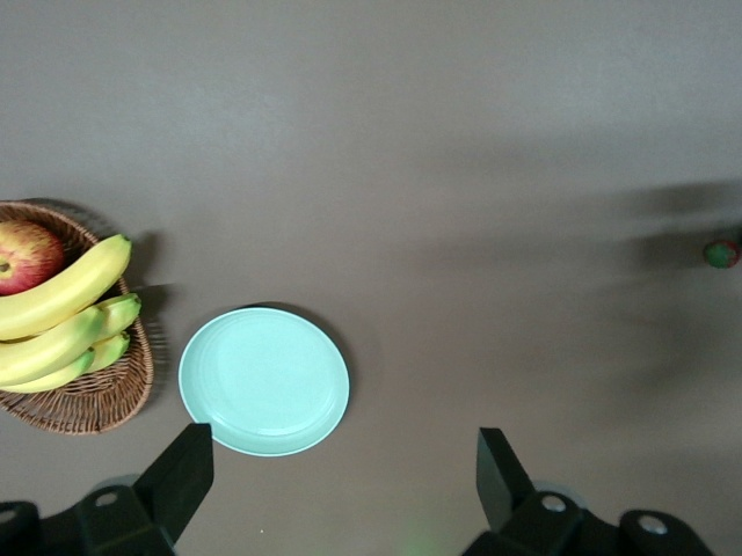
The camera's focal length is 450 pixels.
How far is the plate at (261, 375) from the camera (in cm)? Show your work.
Real span: about 19.8 cm
Edges: (179, 381), (348, 381)
Span in pixels = 348 - 179 = 169 px
Distance = focal length * real span / span in pixels = 450 * 19.8 / 169 = 52.7 cm
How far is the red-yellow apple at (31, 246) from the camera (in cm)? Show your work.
Real span: about 6.5 cm
Edges: (31, 222), (31, 287)
Span in pixels = 287 - 222 = 65 px
Distance = focal length * real span / span in pixels = 450 * 6.5 / 65 = 45.0 cm
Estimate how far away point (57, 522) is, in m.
0.103
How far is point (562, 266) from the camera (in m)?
0.511
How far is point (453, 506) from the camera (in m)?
0.616
